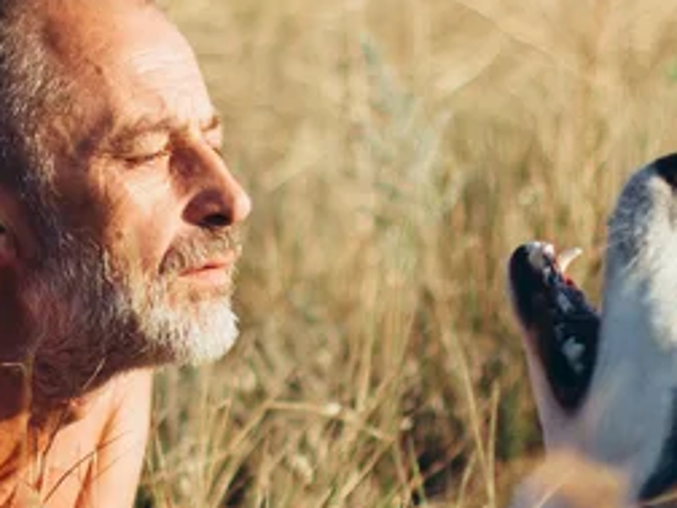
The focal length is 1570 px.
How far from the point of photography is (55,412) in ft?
10.5

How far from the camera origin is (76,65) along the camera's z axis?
304 cm

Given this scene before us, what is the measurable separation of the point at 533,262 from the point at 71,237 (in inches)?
37.9

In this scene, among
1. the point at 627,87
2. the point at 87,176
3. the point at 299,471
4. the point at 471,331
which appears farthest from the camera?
the point at 627,87

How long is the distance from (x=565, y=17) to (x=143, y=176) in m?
3.51

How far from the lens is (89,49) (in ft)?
10.0

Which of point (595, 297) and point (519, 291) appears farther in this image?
point (595, 297)

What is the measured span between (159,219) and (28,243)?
26cm

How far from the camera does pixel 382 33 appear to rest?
8.11 m

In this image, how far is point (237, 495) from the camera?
4.08m

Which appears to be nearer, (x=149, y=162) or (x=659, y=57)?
(x=149, y=162)

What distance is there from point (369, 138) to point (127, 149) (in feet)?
5.67

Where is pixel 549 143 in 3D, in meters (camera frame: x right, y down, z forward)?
(0.67, -0.35, 5.09)

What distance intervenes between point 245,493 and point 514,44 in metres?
4.00

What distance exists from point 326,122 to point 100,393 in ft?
12.5

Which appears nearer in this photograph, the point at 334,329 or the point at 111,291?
the point at 111,291

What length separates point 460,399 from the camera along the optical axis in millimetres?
4418

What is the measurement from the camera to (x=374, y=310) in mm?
4461

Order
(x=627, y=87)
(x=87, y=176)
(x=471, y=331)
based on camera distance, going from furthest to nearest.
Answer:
1. (x=627, y=87)
2. (x=471, y=331)
3. (x=87, y=176)

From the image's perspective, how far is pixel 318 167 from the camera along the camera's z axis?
6.61 metres

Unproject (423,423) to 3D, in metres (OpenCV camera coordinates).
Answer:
(0.23, 0.47, 4.37)

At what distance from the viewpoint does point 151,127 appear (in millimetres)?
3058

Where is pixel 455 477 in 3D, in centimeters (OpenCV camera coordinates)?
(31, 59, 420)
